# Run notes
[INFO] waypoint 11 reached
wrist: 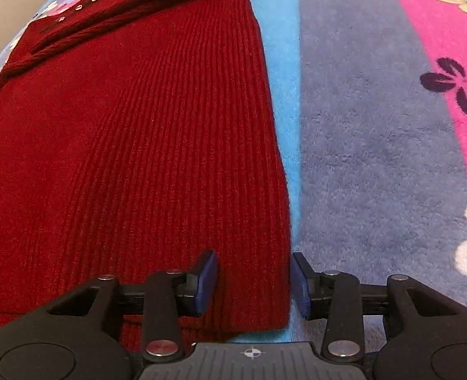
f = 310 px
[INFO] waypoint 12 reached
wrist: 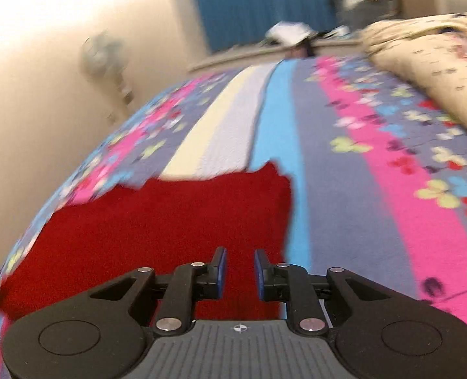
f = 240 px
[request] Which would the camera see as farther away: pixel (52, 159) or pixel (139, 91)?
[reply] pixel (139, 91)
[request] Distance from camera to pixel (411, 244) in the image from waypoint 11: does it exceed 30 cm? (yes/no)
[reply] No
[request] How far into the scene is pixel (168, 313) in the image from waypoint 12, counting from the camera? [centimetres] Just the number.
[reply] 6.1
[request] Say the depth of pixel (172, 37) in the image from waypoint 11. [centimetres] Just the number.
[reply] 29.7
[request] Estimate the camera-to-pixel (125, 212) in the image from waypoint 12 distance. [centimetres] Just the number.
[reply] 39.6
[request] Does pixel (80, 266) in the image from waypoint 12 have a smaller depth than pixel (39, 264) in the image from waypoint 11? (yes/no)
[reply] No
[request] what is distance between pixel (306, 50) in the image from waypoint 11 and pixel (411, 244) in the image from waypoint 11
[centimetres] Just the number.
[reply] 18.6
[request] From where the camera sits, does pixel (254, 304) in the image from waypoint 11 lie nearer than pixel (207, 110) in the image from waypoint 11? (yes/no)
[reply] Yes
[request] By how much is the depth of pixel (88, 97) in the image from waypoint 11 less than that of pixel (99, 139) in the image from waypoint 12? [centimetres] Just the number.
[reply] 153.5
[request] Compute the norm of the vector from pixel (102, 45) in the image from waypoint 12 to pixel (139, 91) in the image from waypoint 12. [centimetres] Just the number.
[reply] 60.8
